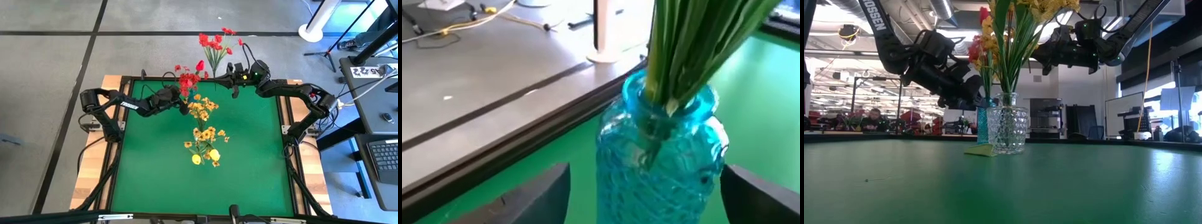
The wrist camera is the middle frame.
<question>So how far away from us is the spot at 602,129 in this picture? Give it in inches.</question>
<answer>It's about 4.2 in away.</answer>
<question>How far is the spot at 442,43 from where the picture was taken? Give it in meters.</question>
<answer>Approximately 2.417 m.</answer>
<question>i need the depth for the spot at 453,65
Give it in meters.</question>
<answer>About 2.142 m.</answer>
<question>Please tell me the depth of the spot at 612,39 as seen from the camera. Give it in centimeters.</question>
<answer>About 218.5 cm.</answer>
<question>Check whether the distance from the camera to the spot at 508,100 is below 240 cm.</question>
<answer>yes</answer>
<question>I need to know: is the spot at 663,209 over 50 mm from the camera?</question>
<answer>yes</answer>
